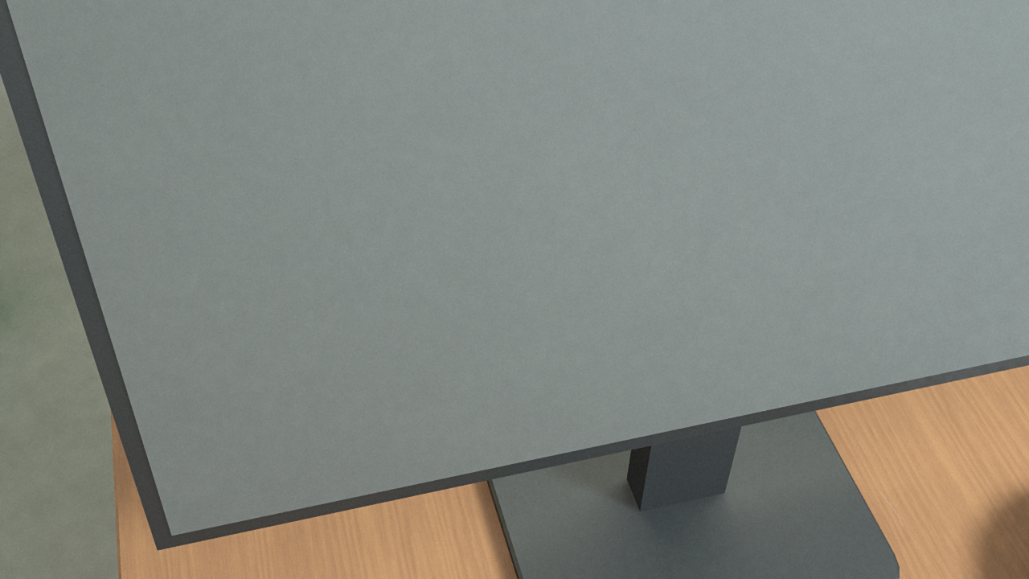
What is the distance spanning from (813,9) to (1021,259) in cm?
23.9

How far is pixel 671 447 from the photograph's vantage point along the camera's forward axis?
723 millimetres

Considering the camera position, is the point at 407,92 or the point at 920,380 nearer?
the point at 407,92

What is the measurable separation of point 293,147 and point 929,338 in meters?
0.387

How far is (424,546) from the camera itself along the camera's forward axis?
0.755 meters

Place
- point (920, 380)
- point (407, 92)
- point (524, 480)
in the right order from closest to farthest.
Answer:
point (407, 92) < point (920, 380) < point (524, 480)

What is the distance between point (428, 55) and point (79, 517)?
1.383 m

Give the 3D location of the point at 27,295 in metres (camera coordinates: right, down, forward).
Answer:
(-0.751, 0.009, 1.955)

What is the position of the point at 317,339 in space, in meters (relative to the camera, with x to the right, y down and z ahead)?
(-0.088, 0.022, 0.565)

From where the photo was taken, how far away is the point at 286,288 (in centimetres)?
53.7

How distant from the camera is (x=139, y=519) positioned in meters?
0.764

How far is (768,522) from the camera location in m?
0.762

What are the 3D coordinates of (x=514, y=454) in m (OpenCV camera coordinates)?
(0.000, 0.087, 0.669)

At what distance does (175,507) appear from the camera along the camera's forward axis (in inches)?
24.52

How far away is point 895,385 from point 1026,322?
80 mm

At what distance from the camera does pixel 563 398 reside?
64.5 cm

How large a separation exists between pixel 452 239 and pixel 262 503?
190 millimetres

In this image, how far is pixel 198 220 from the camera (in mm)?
498

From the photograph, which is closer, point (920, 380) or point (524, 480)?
point (920, 380)

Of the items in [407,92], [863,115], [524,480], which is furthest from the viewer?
[524,480]

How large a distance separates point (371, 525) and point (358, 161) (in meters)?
0.330

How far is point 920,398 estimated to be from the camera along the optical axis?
2.769 feet
